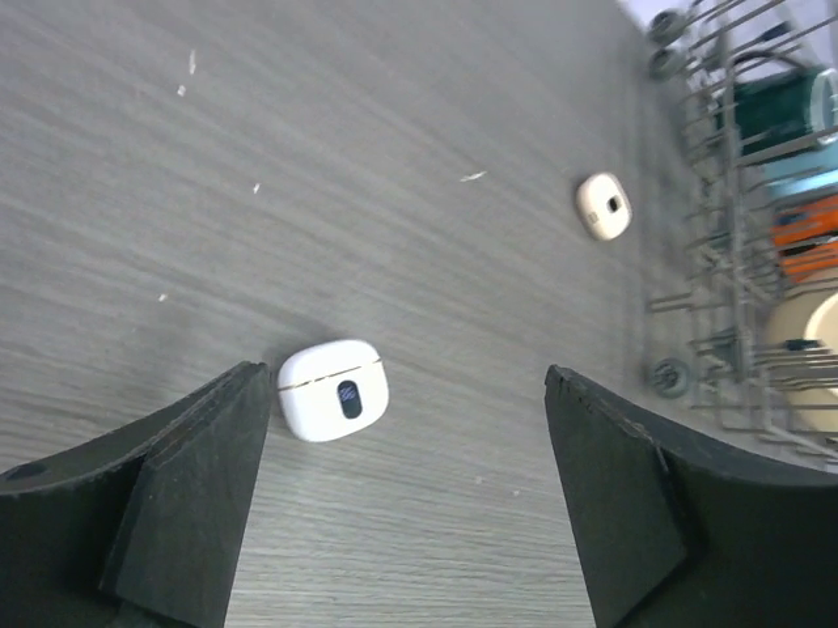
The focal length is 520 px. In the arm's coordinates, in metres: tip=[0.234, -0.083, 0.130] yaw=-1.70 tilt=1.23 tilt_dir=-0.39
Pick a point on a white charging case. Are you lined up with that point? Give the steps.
White charging case: at (333, 382)
Spot straight below the gripper: (261, 409)
Gap right in the picture ≈ 0.024 m
Gap up in the picture ≈ 0.012 m
Picture right, in the arm's axes = (cos(yaw), sin(yaw)) = (cos(-1.70), sin(-1.70)) = (-0.129, -0.992)
Picture up, in the arm's axes = (-sin(yaw), cos(yaw)) = (0.992, -0.129)
Move = gap right × picture right + gap up × picture up = 0.024 × (-0.129, -0.992) + 0.012 × (0.992, -0.129) = (0.009, -0.025) m
Target = tip + move = (0.234, -0.083) + (0.009, -0.025) = (0.243, -0.108) m
Distance to move = √(0.009² + (-0.025)²) = 0.027 m
Lined up (within 0.02 m)? 0.027 ≥ 0.02, so no
